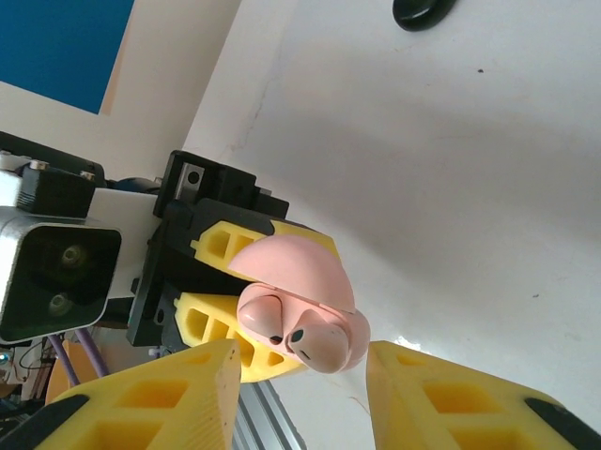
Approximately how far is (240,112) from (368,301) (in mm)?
323

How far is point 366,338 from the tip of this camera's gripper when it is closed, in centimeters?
2.8

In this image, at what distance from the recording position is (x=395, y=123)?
0.28 m

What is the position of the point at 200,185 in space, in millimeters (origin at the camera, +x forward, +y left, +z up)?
(186, 49, 19)

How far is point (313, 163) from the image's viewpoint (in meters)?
0.35

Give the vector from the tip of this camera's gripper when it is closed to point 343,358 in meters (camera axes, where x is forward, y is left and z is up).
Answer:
(0.005, -0.011, -0.002)

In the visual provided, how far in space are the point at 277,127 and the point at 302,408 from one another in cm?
28.1

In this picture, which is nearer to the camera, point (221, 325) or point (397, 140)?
point (221, 325)

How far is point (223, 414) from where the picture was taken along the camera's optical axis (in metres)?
0.08

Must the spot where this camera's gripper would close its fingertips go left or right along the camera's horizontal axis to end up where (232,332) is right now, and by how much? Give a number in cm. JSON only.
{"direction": "left", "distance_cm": 2.7}

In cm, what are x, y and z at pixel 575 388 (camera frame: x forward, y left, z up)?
(16.8, -12.8, -7.6)

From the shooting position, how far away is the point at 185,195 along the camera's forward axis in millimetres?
181

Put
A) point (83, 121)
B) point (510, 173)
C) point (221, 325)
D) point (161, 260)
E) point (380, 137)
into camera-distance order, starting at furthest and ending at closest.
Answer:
point (83, 121)
point (380, 137)
point (510, 173)
point (161, 260)
point (221, 325)

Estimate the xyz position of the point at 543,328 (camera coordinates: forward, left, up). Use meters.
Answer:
(0.182, -0.123, -0.053)

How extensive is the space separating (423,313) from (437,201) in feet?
0.24

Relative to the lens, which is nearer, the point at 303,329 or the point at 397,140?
the point at 303,329

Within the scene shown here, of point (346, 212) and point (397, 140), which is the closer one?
point (397, 140)

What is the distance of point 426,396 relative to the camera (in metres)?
0.07

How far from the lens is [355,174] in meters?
0.30

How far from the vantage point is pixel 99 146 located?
62.2cm

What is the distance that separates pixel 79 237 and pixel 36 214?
1.7 cm

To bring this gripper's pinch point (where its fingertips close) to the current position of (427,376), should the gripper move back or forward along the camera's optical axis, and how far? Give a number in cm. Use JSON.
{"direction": "back", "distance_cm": 2.4}

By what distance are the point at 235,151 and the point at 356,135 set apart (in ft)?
0.69

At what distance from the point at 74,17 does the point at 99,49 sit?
0.05 m

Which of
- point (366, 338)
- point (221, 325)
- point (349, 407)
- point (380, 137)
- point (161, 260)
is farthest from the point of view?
point (380, 137)

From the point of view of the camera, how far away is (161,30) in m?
0.59

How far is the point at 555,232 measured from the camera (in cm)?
18.6
